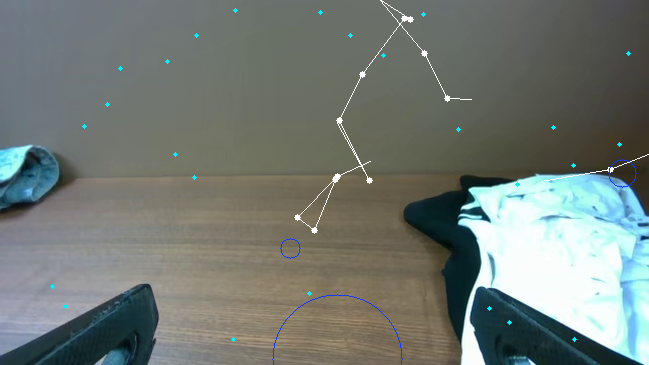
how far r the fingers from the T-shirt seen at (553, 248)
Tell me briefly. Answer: 36.6 centimetres.
